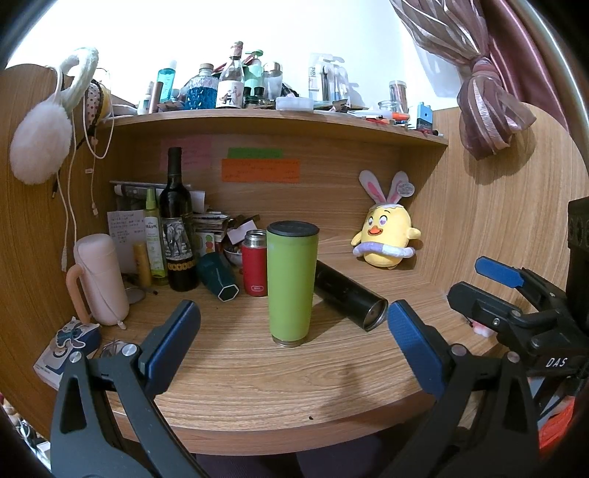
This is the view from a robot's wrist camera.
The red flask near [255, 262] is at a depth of 424 mm.
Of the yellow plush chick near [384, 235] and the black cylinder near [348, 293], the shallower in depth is the black cylinder.
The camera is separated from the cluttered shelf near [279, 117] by 351 mm.
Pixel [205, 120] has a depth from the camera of 352 mm.
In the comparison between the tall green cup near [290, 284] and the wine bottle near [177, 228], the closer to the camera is the tall green cup.
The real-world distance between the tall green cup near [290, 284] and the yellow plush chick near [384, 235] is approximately 371 mm.
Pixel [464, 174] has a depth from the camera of 393 mm.
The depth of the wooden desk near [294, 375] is 265 mm.
